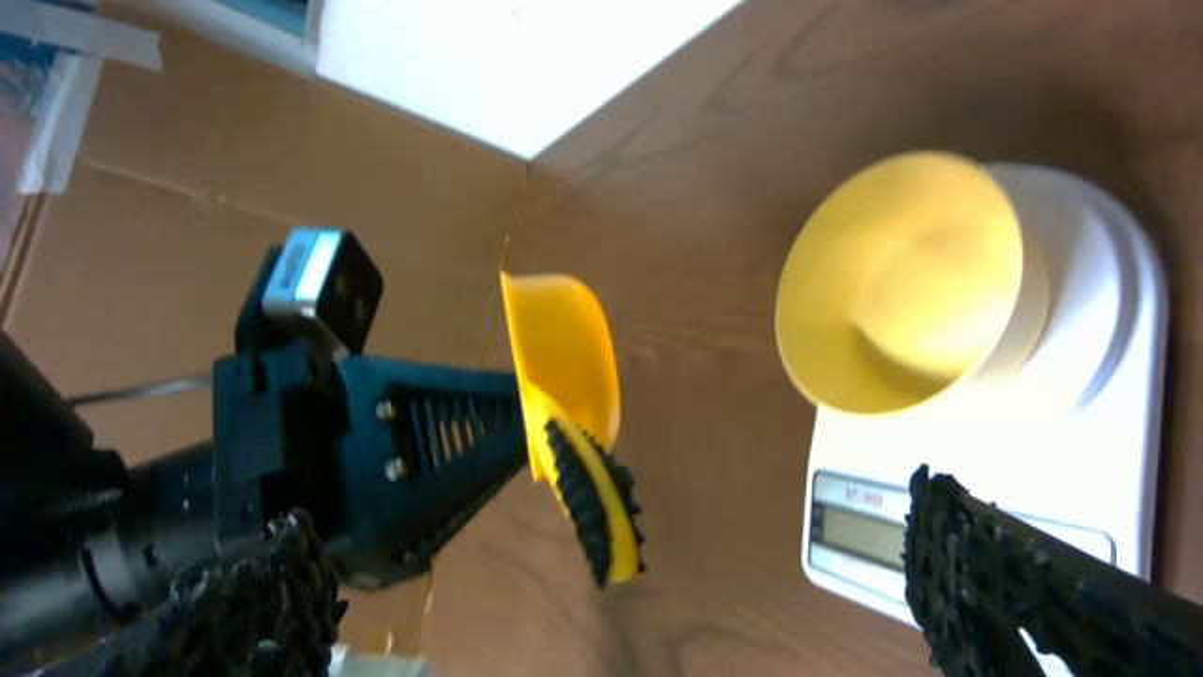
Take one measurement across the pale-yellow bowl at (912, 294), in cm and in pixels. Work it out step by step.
True size: about 11.7 cm
Opposite edges: (776, 327), (1024, 237)
Size in the image = sqrt((1024 - 776)^2 + (327 - 237)^2) = 264 px
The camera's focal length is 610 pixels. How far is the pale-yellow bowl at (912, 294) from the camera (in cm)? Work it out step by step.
Depth = focal length * true size / size in the image = 610 * 11.7 / 264 = 27.0 cm
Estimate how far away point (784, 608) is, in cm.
36.5
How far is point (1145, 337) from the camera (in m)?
0.226
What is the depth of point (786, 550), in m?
0.376
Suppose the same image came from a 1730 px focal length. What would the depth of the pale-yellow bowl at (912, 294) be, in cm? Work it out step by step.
Depth = focal length * true size / size in the image = 1730 * 11.7 / 264 = 76.7 cm
